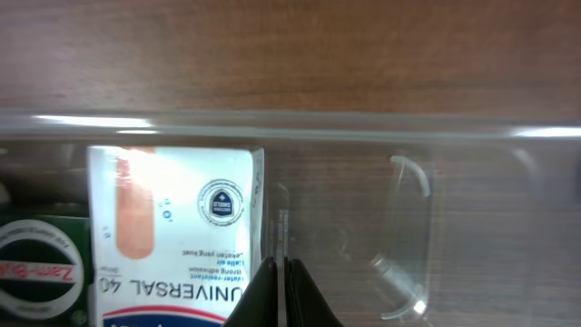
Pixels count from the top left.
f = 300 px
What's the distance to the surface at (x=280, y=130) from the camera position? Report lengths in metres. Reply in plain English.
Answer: Approximately 0.176 m.
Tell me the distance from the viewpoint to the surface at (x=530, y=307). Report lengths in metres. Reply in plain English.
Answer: Roughly 0.177 m from the viewpoint.
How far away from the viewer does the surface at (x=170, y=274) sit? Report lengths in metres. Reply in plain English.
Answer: Looks like 0.121 m.
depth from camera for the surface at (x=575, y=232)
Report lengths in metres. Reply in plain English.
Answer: Roughly 0.173 m from the viewpoint.
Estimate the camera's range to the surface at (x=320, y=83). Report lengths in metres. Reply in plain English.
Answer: 0.173 m.
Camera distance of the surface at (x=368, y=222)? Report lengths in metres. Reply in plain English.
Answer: It's about 0.178 m away.
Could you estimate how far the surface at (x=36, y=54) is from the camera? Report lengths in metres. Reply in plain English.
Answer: Looks like 0.178 m.
